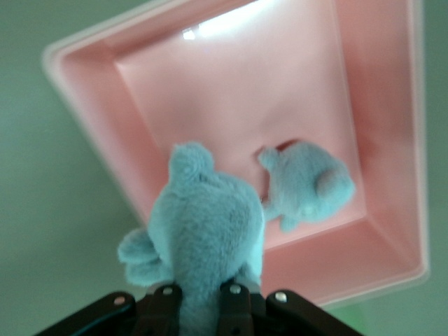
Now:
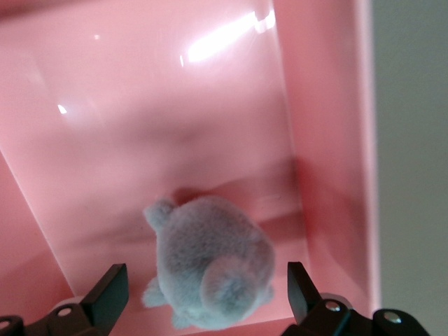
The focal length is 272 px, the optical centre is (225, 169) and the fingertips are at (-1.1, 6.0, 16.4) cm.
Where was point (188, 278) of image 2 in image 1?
[306, 188]
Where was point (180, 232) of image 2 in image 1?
[294, 164]
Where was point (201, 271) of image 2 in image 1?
[314, 182]
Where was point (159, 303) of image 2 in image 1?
[272, 216]
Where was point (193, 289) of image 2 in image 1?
[310, 193]
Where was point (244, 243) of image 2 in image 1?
[335, 164]
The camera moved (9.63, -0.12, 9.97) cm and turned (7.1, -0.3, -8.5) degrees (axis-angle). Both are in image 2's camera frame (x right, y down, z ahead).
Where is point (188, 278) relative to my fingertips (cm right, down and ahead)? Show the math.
Match in image 1: (306, 188)
Lens distortion: small
Corrected for the turn = (306, 188) rotated by (-7.1, 0.3, 8.5) degrees = (303, 235)
Shift in x = 303 - 188 = 115 px
Pixels from centre = 303 - 225 = 78 px
Depth = (focal length · move right - pixels from centre · move ahead) / shift = (272 · 9.63 - 78 · 9.97) / 115 = (2619.36 - 777.66) / 115 = 1841.7 / 115 = 16.0 cm
Right of the camera = (x - centre x) · depth / focal length = (188 - 225) · 16.0 / 272 = -2.2 cm
Down from the camera = (y - centre y) · depth / focal length = (278 - 169) · 16.0 / 272 = 6.4 cm
Offset = (right, down, depth) - fingertips = (-2.2, 6.4, 16.0) - (-1.1, 6.0, 16.4) = (-1.1, 0.4, -0.4) cm
Is that point where the fingertips would close? yes
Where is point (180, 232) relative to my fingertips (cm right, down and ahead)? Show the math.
Match in image 1: (294, 164)
Lens distortion: small
Corrected for the turn = (294, 164) rotated by (-7.1, 0.3, 8.5) degrees = (294, 208)
Shift in x = 294 - 180 = 114 px
Pixels from centre = 294 - 225 = 69 px
Depth = (focal length · move right - pixels from centre · move ahead) / shift = (272 · 9.63 - 69 · 9.97) / 114 = (2619.36 - 687.93) / 114 = 1931.43 / 114 = 16.9 cm
Right of the camera = (x - centre x) · depth / focal length = (180 - 225) · 16.9 / 272 = -2.8 cm
Down from the camera = (y - centre y) · depth / focal length = (232 - 169) · 16.9 / 272 = 3.9 cm
Offset = (right, down, depth) - fingertips = (-2.8, 3.9, 16.9) - (-1.1, 6.0, 16.4) = (-1.7, -2.1, 0.5) cm
Is that point where the fingertips would close? no
